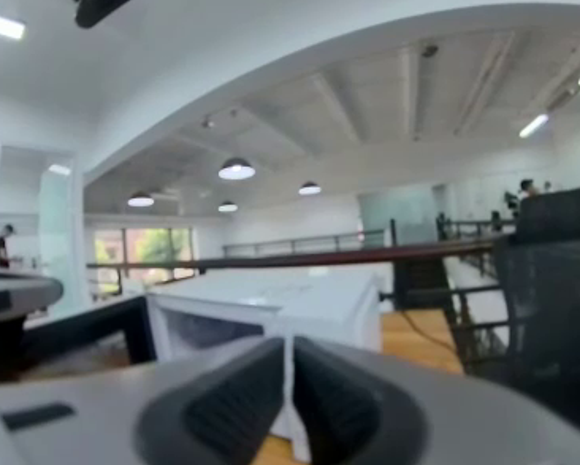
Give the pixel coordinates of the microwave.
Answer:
(273, 308)

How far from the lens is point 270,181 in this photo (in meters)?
5.480

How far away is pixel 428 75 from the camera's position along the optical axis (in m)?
2.969

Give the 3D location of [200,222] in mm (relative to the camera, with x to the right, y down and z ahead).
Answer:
(-2061, -213, 5282)

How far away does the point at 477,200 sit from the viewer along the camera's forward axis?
416.5 centimetres

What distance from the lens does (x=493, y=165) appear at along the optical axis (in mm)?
3994

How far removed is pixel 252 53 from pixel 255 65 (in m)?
0.121

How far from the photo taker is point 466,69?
2647 millimetres

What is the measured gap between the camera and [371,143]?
504.5 centimetres

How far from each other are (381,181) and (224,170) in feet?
11.132

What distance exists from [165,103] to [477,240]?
224.3cm

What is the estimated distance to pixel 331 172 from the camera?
524.8 cm

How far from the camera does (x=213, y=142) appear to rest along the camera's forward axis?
430.8 centimetres

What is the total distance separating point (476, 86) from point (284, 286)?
4650 mm

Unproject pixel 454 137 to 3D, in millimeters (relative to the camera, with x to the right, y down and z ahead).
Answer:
(3535, -2021, 4331)

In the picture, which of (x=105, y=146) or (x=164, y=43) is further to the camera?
(x=105, y=146)

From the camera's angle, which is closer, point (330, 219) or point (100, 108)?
point (100, 108)

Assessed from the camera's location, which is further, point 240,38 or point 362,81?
point 362,81
